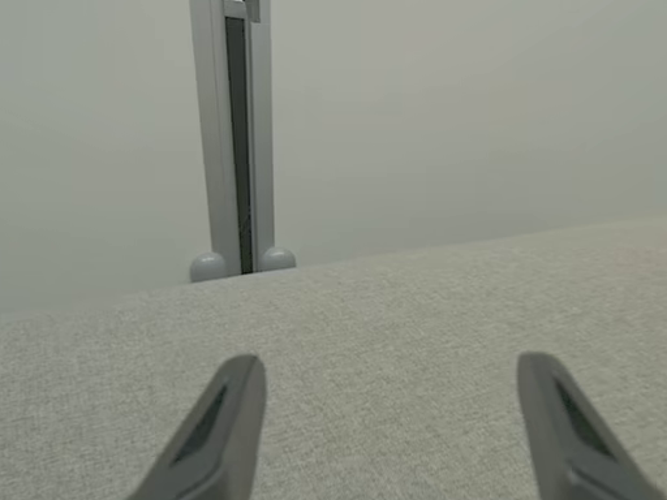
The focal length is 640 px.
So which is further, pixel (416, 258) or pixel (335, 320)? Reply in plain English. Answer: Pixel (416, 258), by depth.
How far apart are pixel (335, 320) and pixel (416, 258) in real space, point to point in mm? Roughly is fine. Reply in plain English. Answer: Looks like 118mm.
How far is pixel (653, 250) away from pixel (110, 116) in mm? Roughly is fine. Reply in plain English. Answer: The distance is about 496mm.
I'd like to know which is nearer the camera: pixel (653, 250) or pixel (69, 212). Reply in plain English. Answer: Pixel (653, 250) sits closer.
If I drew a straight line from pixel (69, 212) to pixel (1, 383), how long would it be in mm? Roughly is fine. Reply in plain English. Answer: Estimated: 408mm.
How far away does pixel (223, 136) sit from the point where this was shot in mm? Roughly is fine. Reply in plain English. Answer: 691mm.
